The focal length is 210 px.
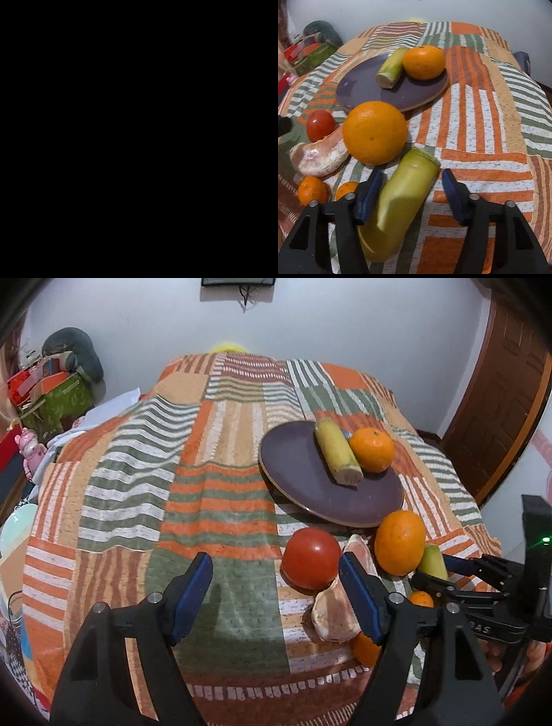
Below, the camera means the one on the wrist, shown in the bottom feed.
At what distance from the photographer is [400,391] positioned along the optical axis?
52.80 inches

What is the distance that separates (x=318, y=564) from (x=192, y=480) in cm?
15.9

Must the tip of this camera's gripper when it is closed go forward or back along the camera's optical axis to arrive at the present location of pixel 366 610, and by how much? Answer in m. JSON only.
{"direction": "back", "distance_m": 0.063}

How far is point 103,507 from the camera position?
0.177 meters

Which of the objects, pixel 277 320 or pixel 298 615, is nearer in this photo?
pixel 298 615

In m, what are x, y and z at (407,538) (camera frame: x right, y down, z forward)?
(0.110, 0.033, 0.153)

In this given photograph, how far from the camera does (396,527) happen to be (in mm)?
162

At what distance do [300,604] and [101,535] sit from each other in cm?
20.9

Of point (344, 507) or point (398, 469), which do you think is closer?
point (344, 507)

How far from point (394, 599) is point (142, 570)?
0.540 feet

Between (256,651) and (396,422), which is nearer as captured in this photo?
(256,651)

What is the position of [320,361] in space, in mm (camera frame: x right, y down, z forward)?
(281, -903, 1143)

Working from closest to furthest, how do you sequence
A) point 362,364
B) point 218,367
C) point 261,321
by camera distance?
1. point 218,367
2. point 261,321
3. point 362,364

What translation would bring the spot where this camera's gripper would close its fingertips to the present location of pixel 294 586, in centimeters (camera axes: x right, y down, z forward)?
(1.5, 3.6, 3.3)

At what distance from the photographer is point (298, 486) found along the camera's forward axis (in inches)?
9.11

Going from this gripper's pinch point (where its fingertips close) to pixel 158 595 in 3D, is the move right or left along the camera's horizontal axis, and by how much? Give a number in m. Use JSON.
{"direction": "left", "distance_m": 0.049}

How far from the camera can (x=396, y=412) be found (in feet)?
1.588

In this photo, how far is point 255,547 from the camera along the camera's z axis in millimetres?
182

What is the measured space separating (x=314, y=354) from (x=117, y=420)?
4.126 ft

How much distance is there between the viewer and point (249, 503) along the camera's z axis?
0.693 ft

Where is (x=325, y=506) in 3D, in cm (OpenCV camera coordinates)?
(5.0, 0.6, 21.9)

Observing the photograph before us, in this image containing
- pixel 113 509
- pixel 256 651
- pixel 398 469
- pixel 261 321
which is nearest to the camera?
pixel 256 651

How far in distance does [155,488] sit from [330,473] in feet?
0.676

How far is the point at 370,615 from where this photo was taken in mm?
64

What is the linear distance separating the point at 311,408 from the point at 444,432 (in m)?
2.123

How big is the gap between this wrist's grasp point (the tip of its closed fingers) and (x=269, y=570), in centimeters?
4.7

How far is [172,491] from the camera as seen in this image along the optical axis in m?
0.206
